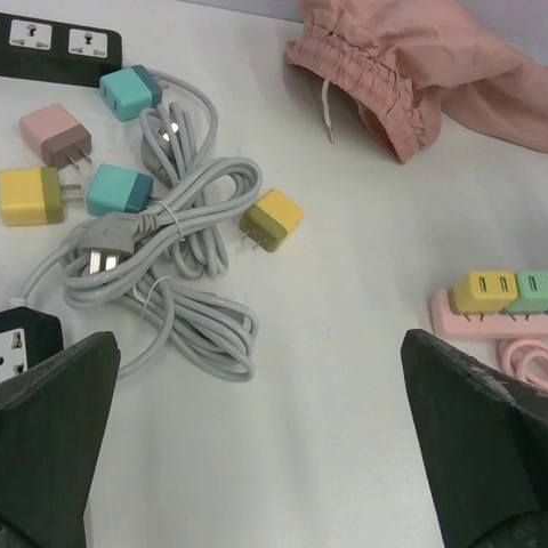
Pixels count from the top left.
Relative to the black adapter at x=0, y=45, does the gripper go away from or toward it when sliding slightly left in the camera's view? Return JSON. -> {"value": "toward"}
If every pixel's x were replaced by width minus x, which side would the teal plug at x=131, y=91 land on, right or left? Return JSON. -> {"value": "right"}
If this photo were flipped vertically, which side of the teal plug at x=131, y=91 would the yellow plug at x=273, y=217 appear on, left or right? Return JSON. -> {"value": "right"}
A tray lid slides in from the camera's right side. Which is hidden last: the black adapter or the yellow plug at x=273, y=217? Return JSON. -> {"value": "the black adapter"}
